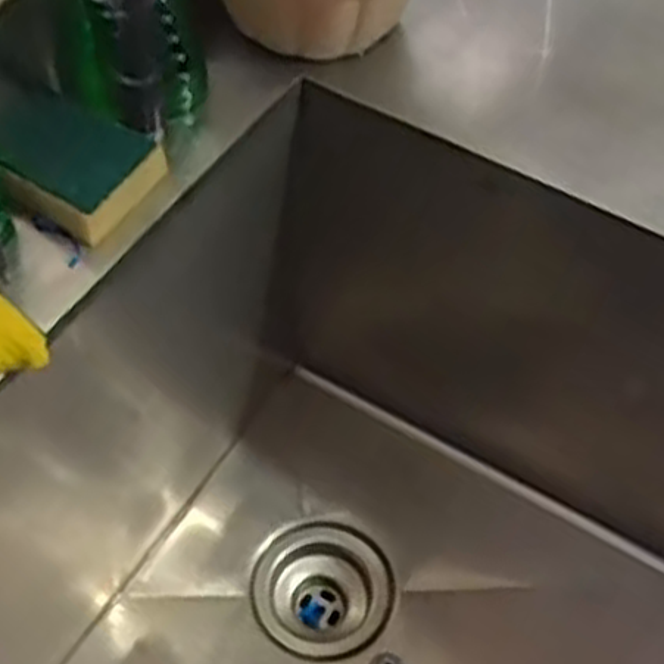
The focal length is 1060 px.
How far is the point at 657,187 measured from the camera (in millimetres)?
665

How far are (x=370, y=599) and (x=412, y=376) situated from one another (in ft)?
0.617

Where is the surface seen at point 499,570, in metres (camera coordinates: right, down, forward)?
(0.150, 0.213, 0.958)

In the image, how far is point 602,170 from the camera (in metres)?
0.671

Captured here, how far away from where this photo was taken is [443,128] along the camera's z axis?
27.75 inches

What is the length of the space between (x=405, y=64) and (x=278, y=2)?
0.396 feet

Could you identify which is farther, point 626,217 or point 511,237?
point 511,237

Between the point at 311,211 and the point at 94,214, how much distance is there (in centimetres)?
23.2

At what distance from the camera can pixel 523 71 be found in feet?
2.437

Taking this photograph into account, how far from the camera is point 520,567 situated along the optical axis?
3.115ft

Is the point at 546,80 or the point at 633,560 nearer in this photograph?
the point at 546,80

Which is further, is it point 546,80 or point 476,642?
point 476,642

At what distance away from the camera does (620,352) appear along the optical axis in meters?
0.772

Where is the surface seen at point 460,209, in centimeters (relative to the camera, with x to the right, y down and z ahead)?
(9.0, -8.6, 74.2)

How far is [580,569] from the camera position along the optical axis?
0.920 m

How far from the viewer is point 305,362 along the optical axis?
96.2 centimetres

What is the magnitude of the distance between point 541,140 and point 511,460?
0.318 metres

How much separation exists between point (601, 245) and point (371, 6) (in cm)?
22.1

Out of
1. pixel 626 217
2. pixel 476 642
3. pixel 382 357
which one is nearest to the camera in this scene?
pixel 626 217

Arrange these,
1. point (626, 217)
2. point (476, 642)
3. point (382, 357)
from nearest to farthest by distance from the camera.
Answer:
point (626, 217), point (476, 642), point (382, 357)

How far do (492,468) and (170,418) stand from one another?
28.6 centimetres

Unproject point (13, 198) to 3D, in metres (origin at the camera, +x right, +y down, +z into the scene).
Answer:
(-0.191, -0.080, 0.629)

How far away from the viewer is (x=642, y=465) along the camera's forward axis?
838 millimetres
